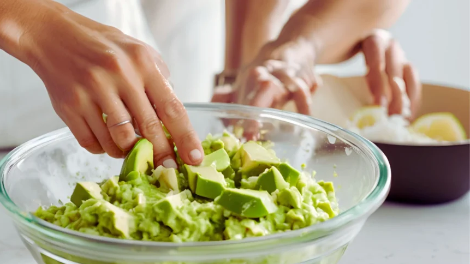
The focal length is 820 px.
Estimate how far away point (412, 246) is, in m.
0.595
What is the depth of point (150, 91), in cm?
52.3
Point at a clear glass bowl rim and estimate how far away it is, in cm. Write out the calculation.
Position in the image: (209, 245)
Opposite edges: (2, 203), (387, 181)
Apparent size = sqrt((387 - 2)^2 + (203 - 181)^2) = 386 px
True size: about 22.3 cm
Depth = focal length * true size / apparent size = 820 * 22.3 / 386 = 47.4 cm
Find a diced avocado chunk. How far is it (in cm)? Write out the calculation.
Position in the image: (247, 202)
Opposite edges: (215, 198), (277, 207)
Apparent size = sqrt((277 - 215)^2 + (207 - 198)^2) = 63 px
True size: about 3.6 cm
Depth = focal length * true size / apparent size = 820 * 3.6 / 63 = 46.9 cm
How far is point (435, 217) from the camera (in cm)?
62.9
